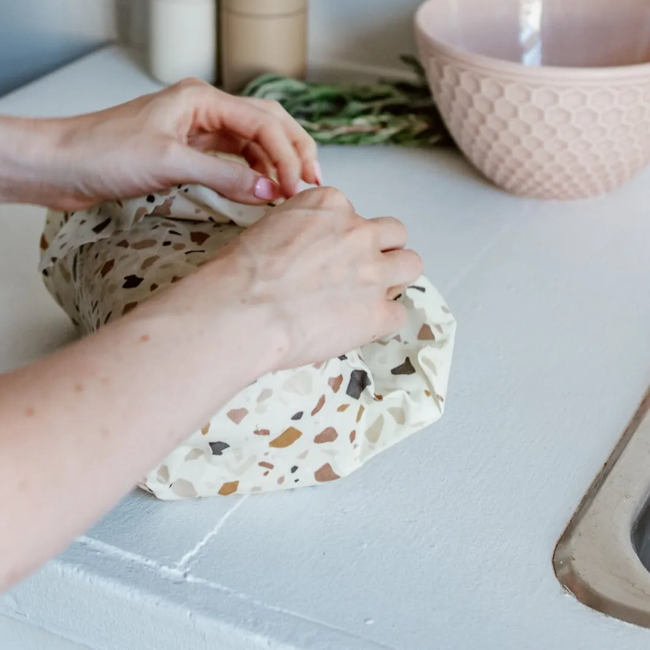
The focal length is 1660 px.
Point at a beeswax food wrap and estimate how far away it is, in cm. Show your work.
Location: (273, 406)
Endpoints: (47, 224), (397, 440)
Span in pixels = sqrt((397 - 47)^2 + (440 - 224)^2) = 411 px
True span ≈ 23.0 cm
Distance from the camera = focal length * true span / span in pixels = 1660 * 23.0 / 411 = 92.9 cm
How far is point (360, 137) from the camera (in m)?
1.318
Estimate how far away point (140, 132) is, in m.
0.996
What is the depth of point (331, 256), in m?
0.893
